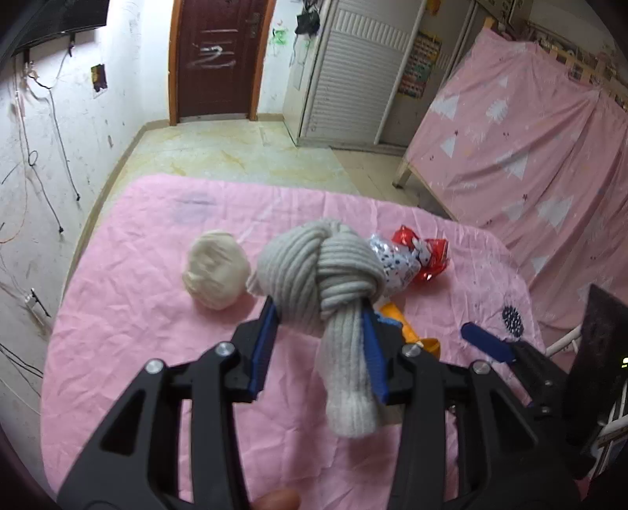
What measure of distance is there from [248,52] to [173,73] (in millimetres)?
716

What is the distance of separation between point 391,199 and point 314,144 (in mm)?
824

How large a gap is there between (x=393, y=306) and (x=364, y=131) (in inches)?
84.48

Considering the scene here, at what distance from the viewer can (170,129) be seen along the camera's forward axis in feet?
5.931

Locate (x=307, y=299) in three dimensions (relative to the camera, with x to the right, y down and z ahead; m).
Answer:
(-0.005, 0.022, 0.104)

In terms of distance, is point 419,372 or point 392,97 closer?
point 419,372

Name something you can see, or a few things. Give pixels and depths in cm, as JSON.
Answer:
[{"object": "knotted grey sock", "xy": [321, 270], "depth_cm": 10.5}, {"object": "pink sheet", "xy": [156, 333], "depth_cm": 14.6}]

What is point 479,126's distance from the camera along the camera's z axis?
3.519ft

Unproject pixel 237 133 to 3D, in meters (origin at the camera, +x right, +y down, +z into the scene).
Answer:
(-0.725, -1.035, 1.917)

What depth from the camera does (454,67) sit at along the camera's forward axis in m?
1.547

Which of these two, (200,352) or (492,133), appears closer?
(200,352)

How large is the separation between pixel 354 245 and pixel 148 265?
7.20 inches

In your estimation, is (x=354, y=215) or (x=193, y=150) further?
(x=193, y=150)

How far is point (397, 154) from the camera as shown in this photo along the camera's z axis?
227.6 centimetres

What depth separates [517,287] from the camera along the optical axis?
0.888 ft

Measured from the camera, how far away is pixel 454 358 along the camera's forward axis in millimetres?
186

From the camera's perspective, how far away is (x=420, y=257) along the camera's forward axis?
8.90 inches

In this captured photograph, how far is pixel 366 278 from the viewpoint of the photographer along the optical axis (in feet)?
0.361
